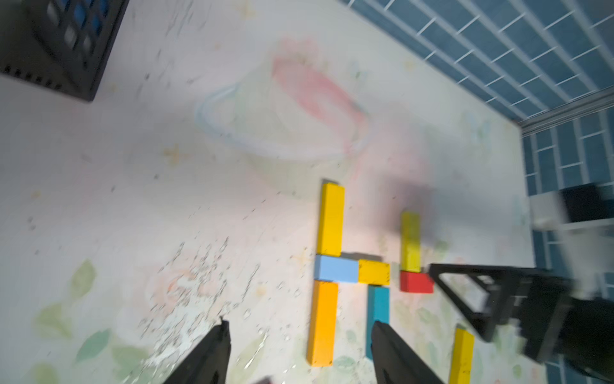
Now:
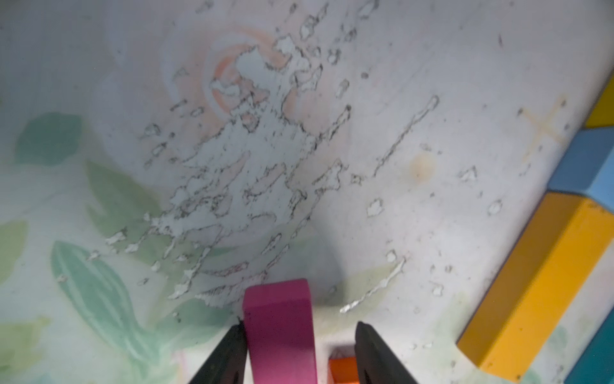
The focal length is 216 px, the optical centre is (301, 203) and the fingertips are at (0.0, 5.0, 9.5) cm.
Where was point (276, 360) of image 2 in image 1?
out of view
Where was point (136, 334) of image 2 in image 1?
out of view
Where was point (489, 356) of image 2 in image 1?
[313, 358]
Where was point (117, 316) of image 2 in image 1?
out of view
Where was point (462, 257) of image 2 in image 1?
[292, 318]
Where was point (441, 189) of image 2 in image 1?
[272, 295]
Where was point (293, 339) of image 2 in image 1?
out of view
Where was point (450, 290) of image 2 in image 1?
[293, 335]
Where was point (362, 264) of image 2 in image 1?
[248, 340]
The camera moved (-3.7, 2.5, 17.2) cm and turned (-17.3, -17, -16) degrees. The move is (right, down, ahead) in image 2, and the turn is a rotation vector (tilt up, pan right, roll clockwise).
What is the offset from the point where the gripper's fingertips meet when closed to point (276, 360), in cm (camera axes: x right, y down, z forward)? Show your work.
Match in image 1: out of view, so can't triangulate
Depth ≈ 9.2 cm
Right of the camera ≈ -1.0 cm
Down from the camera ≈ 6.2 cm
Offset = (right, down, depth) - fingertips = (-1.0, 6.2, 9.2) - (0.0, 5.0, 9.5) = (-1.0, 1.2, -0.3) cm
Would closing now pinch that exact spot? yes
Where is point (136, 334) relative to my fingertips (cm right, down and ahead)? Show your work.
Match in image 1: out of view, so can't triangulate
Depth ≈ 9.7 cm
Right of the camera ≈ -7.4 cm
Down from the camera ≈ 5.5 cm
Offset = (right, down, depth) - fingertips = (-7.4, 5.5, 9.7) - (0.0, 5.0, 9.5) = (-7.4, 0.5, 0.2) cm
Would closing now pinch that exact spot? no
